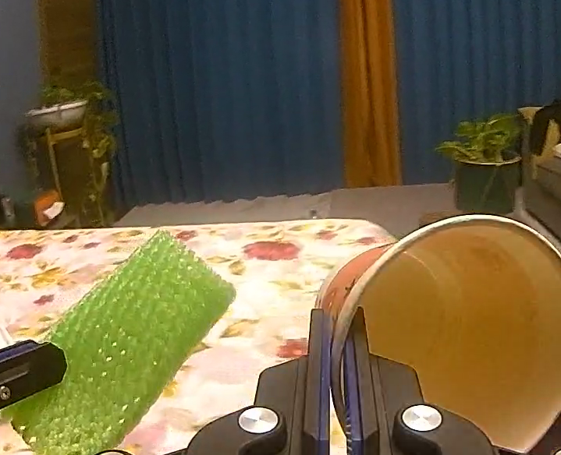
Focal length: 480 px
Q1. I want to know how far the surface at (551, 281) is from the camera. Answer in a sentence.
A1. The estimated depth of the surface at (551, 281) from the camera is 0.129 m.

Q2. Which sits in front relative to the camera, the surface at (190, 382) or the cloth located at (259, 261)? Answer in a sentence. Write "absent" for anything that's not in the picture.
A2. Measured from the camera, the closer of the surface at (190, 382) and the cloth located at (259, 261) is the surface at (190, 382).

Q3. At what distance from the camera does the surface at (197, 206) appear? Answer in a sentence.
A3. The surface at (197, 206) lies at roughly 3.269 m from the camera.

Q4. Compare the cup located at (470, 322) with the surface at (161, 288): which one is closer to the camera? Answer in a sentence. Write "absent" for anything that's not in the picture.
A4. Of the two, the cup located at (470, 322) and the surface at (161, 288), the one nearest the camera is the cup located at (470, 322).

